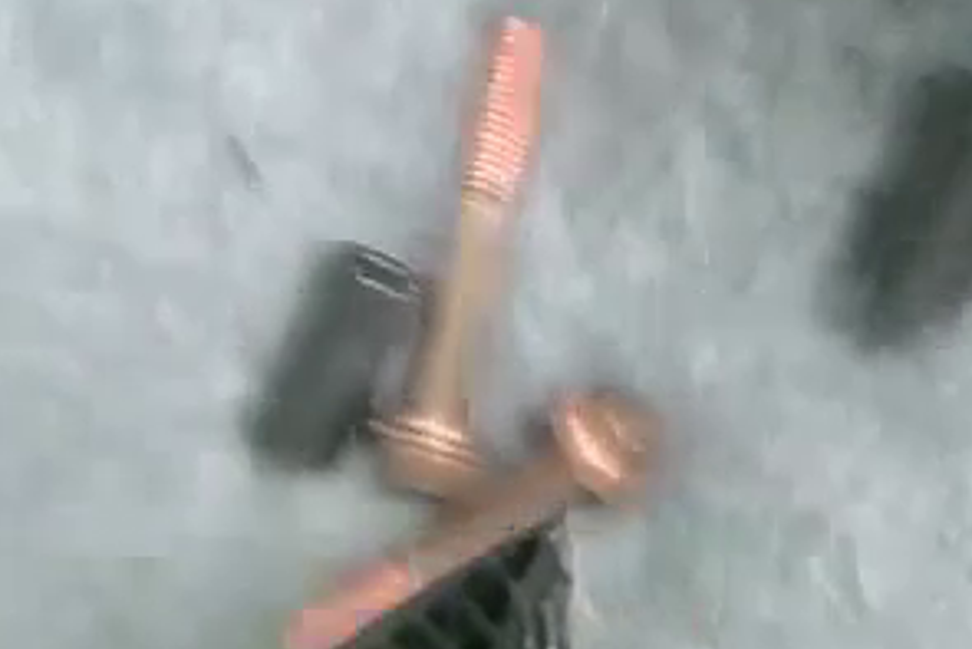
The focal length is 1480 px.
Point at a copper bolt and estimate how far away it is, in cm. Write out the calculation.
Location: (433, 452)
Endpoints: (421, 491), (495, 42)
Apparent size = sqrt((495 - 421)^2 + (491 - 42)^2) = 455 px
Real size ≈ 7.4 cm
Distance = focal length * real size / apparent size = 1480 * 7.4 / 455 = 24.1 cm
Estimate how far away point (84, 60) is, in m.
0.257
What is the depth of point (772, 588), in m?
0.228
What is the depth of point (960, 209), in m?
0.208
